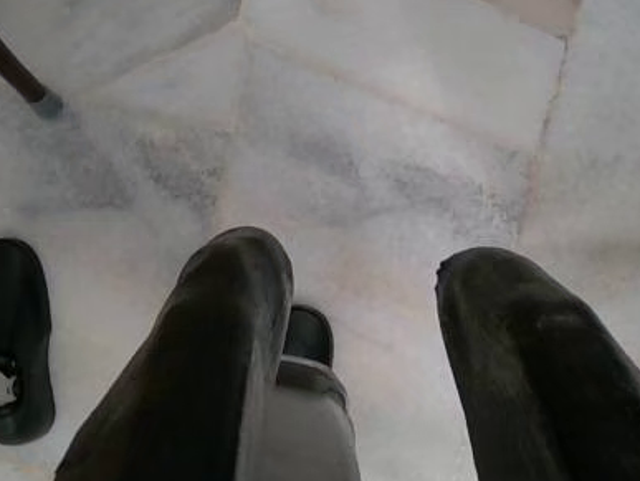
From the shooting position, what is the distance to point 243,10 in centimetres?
64.4

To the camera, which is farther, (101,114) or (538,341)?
(101,114)

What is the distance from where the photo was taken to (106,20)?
650 mm

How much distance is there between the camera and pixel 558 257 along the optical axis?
25.25 inches

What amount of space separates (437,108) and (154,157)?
280mm

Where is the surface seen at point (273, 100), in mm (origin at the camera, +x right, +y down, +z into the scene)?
(-46, -136, 646)

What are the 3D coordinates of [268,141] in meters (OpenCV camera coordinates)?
(-0.051, -0.096, 0.648)

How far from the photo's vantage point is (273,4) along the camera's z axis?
64.3cm

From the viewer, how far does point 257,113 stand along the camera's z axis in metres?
0.647

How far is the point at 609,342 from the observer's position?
86mm

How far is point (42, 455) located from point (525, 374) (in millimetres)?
696

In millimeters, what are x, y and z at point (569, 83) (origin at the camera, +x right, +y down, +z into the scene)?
(241, -152, 635)

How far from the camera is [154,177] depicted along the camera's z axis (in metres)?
0.653

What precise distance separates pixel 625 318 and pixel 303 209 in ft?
1.089

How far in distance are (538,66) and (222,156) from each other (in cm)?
31.8

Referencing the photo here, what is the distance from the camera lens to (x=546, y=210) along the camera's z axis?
0.641 meters

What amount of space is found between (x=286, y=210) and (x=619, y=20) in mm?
371

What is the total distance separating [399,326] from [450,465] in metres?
0.144

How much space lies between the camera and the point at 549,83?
25.02 inches

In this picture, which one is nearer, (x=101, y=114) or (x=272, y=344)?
(x=272, y=344)
